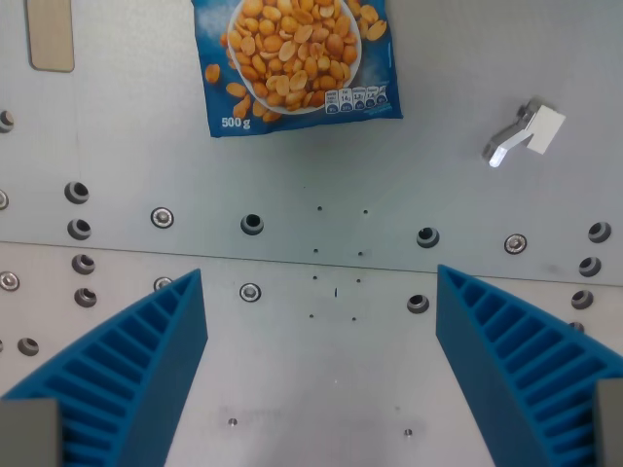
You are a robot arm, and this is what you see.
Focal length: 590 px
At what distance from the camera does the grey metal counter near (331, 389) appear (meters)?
0.567m

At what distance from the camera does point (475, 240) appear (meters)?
0.501m

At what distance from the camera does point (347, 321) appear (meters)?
0.535m

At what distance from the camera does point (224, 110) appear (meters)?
0.430m

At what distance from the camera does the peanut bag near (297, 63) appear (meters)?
0.401m

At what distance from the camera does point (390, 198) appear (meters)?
0.484m

